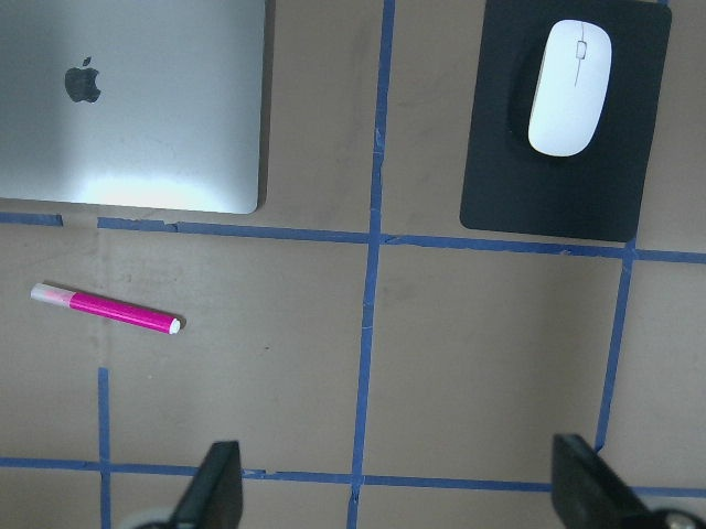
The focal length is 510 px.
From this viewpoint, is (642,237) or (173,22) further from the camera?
(642,237)

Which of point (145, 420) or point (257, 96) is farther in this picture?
point (145, 420)

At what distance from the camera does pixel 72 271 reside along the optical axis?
466 mm

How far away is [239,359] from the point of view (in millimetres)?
484

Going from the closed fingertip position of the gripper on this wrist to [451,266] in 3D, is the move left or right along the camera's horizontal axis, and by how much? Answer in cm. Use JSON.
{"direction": "right", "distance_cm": 7.5}

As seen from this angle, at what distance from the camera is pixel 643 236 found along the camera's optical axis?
0.474 meters

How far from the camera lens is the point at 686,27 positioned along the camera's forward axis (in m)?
0.444

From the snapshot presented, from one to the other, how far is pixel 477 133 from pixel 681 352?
0.961 feet

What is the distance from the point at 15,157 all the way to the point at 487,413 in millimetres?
492

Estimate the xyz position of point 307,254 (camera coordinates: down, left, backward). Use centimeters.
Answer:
(-0.6, 4.8, -46.9)

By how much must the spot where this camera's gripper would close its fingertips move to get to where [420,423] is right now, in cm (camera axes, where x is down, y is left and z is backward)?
(9.9, -4.9, -33.9)

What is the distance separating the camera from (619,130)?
45.8 cm

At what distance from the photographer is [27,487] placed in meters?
0.499

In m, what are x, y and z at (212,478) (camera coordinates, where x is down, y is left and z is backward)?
(0.053, 0.036, -0.123)

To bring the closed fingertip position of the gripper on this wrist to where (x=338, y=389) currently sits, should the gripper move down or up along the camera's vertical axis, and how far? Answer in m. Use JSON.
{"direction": "down", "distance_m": 0.064}

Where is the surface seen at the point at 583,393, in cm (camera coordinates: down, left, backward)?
(13.0, -21.9, -49.8)

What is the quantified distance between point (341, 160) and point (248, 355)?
202 millimetres

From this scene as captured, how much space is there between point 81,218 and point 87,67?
0.430 ft

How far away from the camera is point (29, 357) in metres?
0.478

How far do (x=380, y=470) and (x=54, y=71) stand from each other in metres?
0.470

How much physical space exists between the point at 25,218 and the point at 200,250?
15.8 cm

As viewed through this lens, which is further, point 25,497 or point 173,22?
point 25,497

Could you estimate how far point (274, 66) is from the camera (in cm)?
44.1

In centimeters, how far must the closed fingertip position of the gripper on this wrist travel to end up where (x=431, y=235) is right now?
32.6

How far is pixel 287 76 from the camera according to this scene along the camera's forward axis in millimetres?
443
